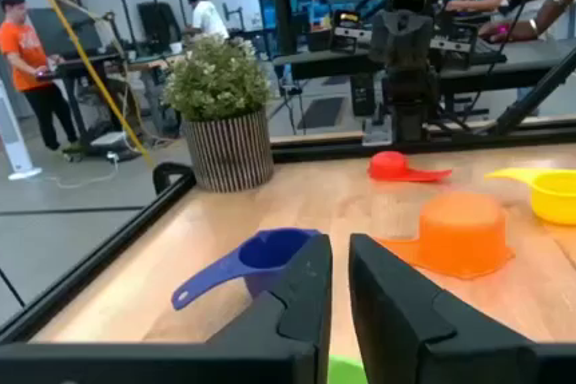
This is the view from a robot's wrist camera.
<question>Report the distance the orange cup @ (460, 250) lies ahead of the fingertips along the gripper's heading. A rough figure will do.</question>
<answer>10in.</answer>
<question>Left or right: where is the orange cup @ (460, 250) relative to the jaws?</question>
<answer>Right.</answer>
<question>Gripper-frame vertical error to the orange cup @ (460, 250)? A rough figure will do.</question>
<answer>Down: 5in.</answer>
